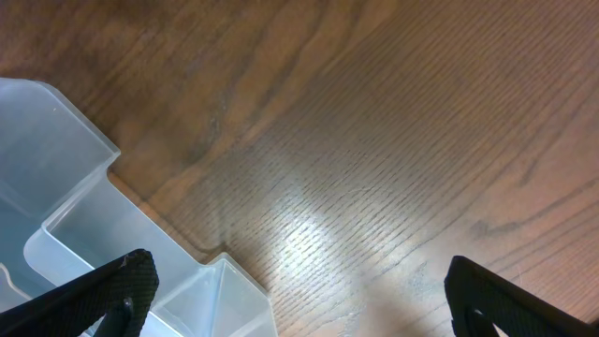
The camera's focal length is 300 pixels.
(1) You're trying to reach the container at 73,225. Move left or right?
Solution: Should be left.
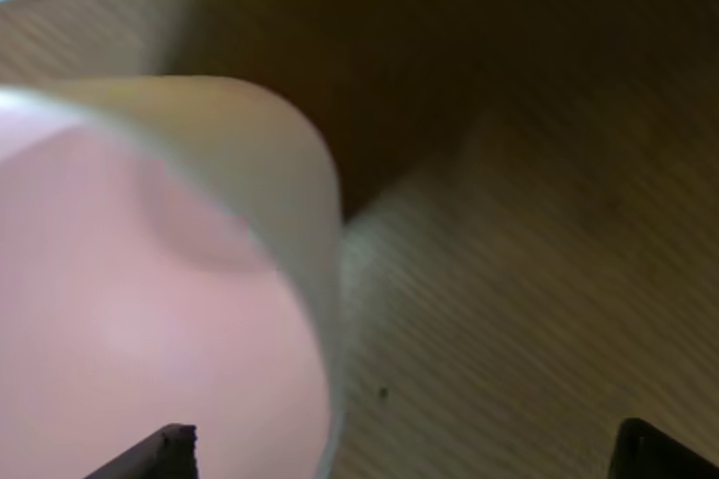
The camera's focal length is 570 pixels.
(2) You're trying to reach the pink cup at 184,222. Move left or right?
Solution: Should be left.
